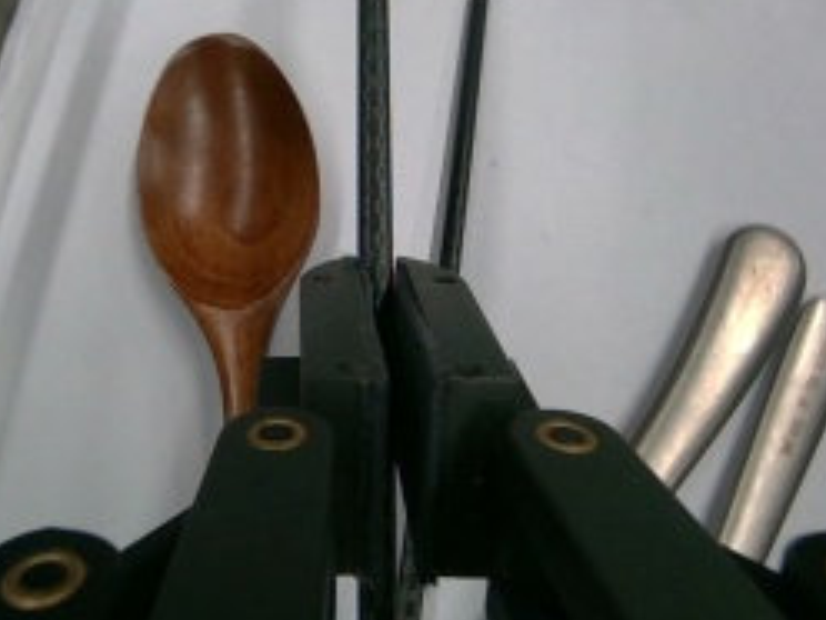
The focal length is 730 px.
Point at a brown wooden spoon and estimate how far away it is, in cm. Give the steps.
Location: (224, 188)
Edge pixels: (144, 226), (314, 226)
Apparent size = 314 - 144 = 170 px
Real size ≈ 3.8 cm
Distance from the camera = focal length × real size / apparent size = 730 × 3.8 / 170 = 16.3 cm
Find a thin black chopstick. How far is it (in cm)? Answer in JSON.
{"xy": [374, 58], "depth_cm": 11.5}
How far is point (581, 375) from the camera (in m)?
0.158
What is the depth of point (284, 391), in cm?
8.6
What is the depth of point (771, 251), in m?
0.158
